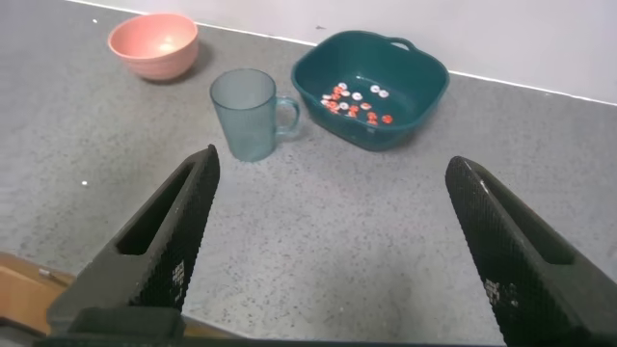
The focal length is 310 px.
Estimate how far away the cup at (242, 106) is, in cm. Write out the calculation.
Actual size ≈ 11.4 cm
Opposite edges: (215, 79), (275, 139)
Size in pixels = √((275 - 215)² + (139 - 79)²) = 85 px
Distance = focal length × actual size / size in pixels = 310 × 11.4 / 85 = 41.6 cm
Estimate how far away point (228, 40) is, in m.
0.670
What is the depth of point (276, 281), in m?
0.359
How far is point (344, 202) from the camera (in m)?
0.428
